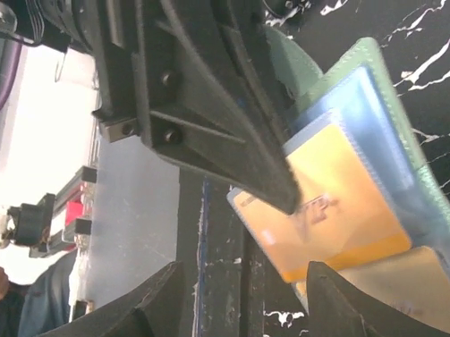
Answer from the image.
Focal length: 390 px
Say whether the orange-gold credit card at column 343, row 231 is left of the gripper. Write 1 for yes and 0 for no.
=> 0
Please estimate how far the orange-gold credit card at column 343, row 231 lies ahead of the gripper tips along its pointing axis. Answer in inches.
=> approx. 0.5 in
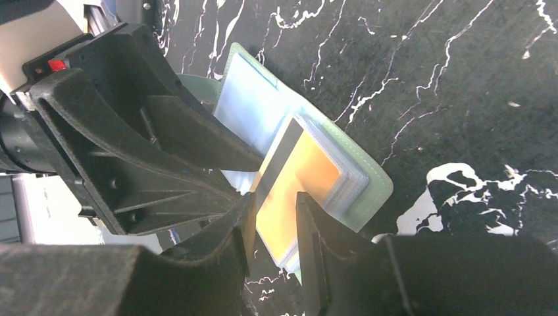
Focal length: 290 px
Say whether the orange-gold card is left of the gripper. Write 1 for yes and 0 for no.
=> 0
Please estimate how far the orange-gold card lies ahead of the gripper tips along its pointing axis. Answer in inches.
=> approx. 0.9 in
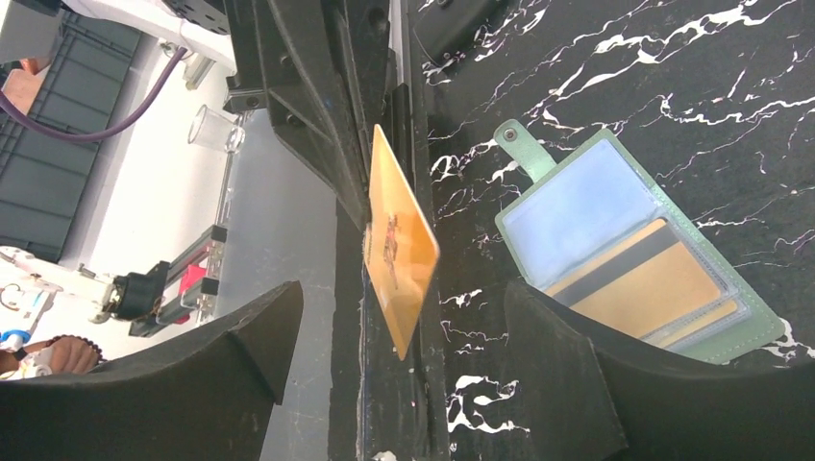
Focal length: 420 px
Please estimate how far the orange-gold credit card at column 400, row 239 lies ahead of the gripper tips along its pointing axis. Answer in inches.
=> approx. 0.4 in
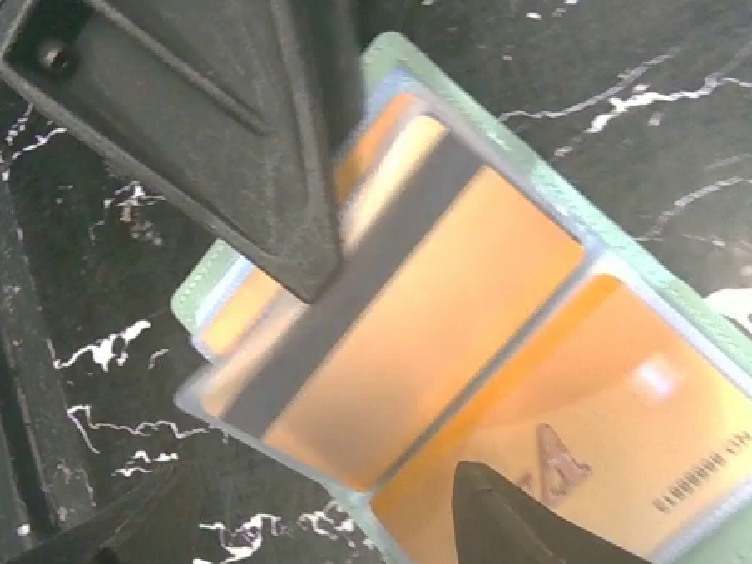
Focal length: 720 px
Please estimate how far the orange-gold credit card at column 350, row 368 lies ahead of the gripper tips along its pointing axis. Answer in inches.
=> approx. 1.2 in
